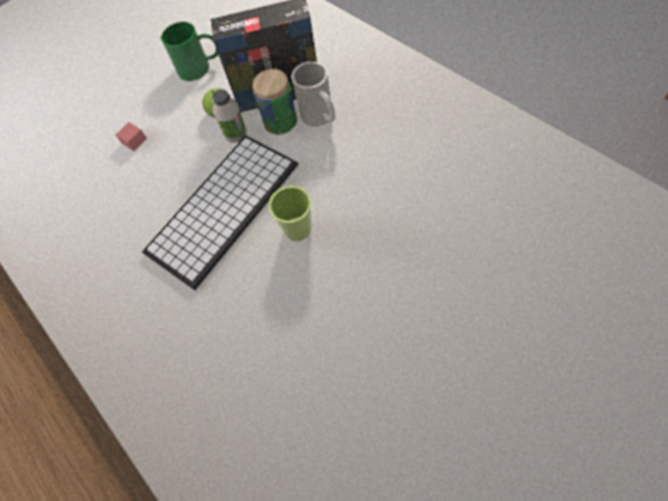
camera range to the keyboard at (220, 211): 88 centimetres
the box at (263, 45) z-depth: 87 centimetres
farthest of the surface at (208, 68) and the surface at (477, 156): the surface at (208, 68)
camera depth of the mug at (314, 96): 90 centimetres
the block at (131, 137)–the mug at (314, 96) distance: 38 centimetres
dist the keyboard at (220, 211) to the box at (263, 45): 31 centimetres
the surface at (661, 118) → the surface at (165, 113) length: 177 centimetres
